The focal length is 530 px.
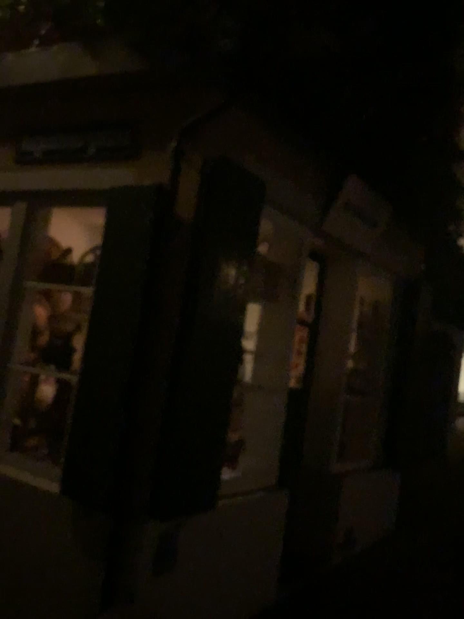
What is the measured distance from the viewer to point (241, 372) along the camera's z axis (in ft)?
11.3

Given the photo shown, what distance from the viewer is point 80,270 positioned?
9.84ft

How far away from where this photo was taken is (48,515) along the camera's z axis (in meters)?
2.61

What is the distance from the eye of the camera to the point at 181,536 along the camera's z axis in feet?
8.33

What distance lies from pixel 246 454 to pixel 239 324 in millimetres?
1169

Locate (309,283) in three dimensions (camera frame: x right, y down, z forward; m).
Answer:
(0.57, -0.15, 3.87)

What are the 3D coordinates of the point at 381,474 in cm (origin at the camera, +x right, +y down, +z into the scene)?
(128, 145, 445)

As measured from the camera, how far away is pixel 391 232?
170 inches

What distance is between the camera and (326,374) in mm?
4090

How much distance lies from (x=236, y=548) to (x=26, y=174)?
2449 millimetres

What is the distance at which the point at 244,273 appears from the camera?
2676 millimetres

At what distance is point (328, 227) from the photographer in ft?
11.8

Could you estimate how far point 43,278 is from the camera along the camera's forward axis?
9.92 feet

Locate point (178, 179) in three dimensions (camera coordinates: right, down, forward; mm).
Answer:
(-249, -589, 2502)
